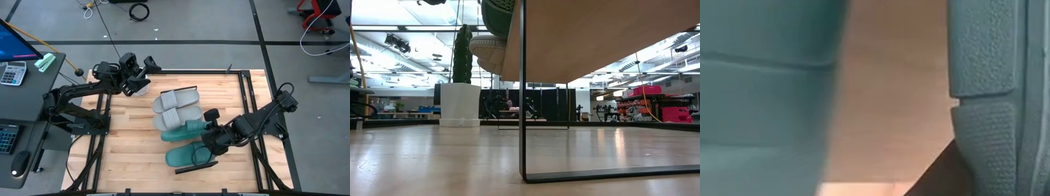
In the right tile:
The point at column 980, row 73 is how far from the camera?
8.0 cm

The point at column 1015, row 124 is how far from the camera?
7.8 cm

The point at column 934, row 34 is how far from the camera?
18.4 cm

The point at column 980, row 89 is how far from the camera?
8.0 cm

The point at column 965, row 187 is how far from the camera?
7.4 cm

